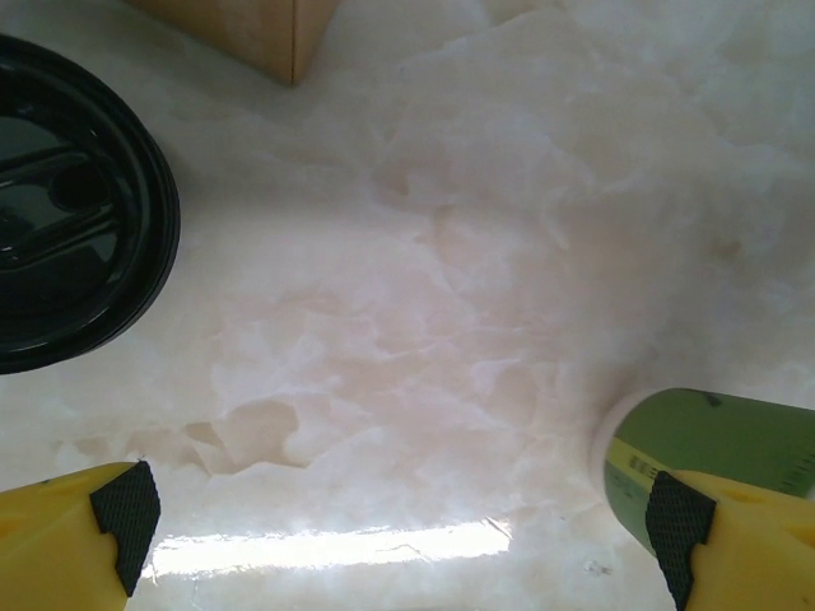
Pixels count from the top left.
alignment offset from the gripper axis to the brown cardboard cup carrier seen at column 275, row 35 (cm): 3.7 to the left, 8.0 up
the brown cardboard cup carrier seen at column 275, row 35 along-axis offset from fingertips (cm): 9.5
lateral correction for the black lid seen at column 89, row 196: left
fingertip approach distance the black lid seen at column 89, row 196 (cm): 8.0
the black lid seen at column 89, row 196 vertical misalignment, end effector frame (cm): 3.7 up
